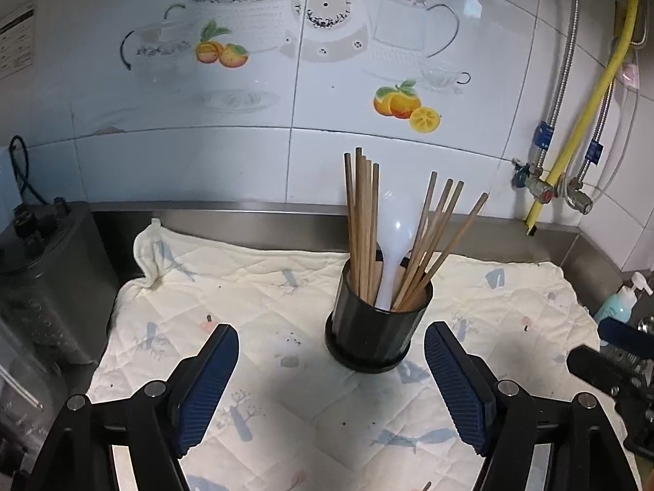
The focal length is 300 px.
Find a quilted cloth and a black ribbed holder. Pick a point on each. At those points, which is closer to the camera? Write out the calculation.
Quilted cloth: at (314, 450), depth ≈ 25.9 cm
Black ribbed holder: at (369, 339), depth ≈ 31.5 cm
Depths: 25.9 < 31.5
Closer: quilted cloth
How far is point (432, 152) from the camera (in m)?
0.406
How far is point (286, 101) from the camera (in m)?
0.341
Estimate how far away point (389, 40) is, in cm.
30.5
